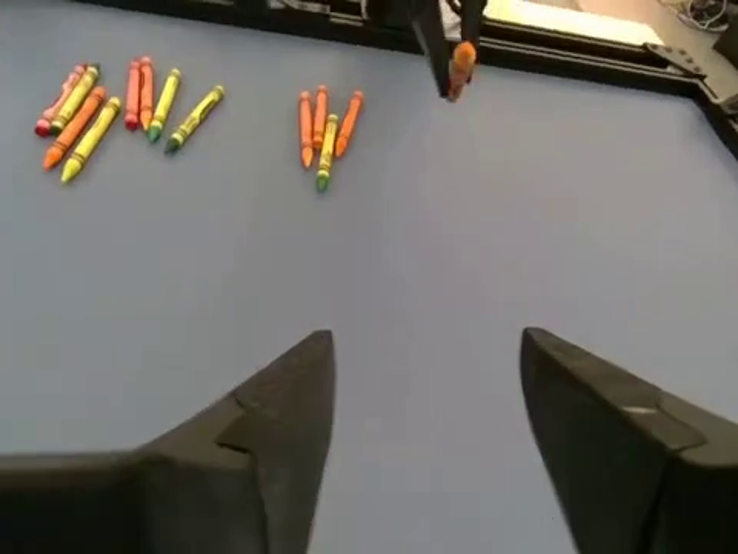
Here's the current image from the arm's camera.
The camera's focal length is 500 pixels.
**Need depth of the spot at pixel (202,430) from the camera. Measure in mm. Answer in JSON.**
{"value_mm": 65}

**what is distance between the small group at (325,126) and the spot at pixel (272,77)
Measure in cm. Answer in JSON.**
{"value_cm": 8.3}

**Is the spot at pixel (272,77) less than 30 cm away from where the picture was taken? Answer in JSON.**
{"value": false}

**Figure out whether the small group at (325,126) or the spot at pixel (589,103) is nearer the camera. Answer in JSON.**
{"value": "small group at (325,126)"}

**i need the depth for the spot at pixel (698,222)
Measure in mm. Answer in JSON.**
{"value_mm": 423}

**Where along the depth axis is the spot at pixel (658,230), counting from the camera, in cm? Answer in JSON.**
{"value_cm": 40.6}

